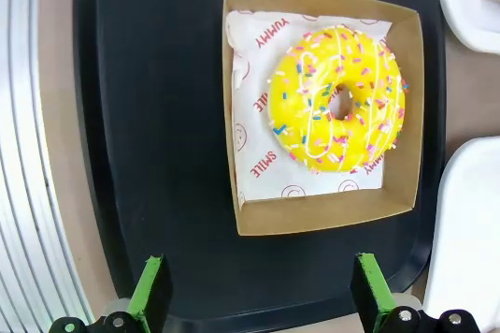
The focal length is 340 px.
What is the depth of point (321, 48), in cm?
19.0
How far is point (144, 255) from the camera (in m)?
0.229
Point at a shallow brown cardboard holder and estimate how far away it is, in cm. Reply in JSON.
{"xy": [279, 215], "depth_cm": 23.1}
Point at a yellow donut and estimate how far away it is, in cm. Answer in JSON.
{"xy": [335, 56], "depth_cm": 19.1}
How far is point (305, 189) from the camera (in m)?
0.248
